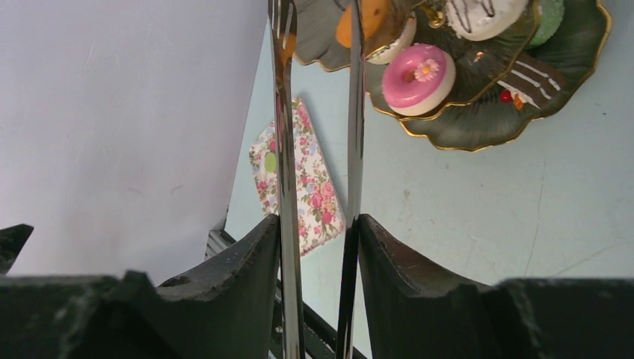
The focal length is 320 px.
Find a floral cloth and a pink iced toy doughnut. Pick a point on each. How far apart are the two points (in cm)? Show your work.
Floral cloth: at (320, 216), depth ≈ 59.3 cm
Pink iced toy doughnut: at (419, 75), depth ≈ 28.5 cm
Offset in the image plane ≈ 18.3 cm
Depth offset = 59.3 − 28.5 = 30.8 cm
Total distance = √(offset in the image plane² + depth offset²) = √(18.3² + 30.8²) = 35.8 cm
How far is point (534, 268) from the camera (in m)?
0.35
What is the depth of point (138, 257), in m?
0.83
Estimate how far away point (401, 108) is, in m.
0.30
